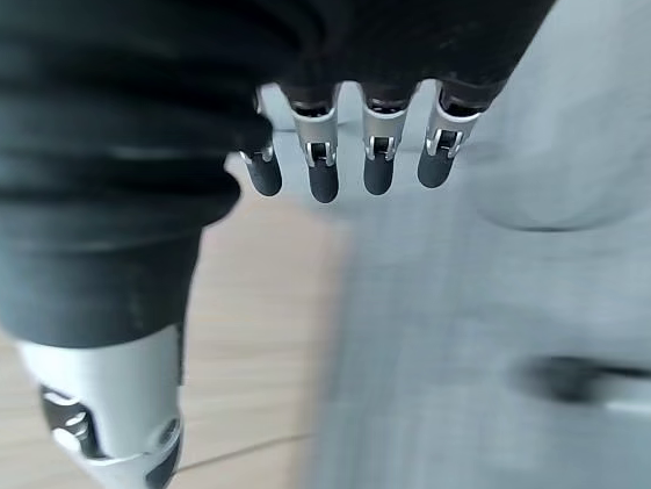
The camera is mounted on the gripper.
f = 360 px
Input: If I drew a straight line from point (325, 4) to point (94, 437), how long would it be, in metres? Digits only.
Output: 0.09
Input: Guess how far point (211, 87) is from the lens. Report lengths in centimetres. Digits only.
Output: 5
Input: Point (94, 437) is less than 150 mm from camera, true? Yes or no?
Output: Yes.
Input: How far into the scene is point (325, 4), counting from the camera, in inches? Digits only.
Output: 2
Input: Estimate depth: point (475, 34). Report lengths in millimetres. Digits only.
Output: 69
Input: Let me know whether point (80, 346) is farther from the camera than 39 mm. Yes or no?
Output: Yes.
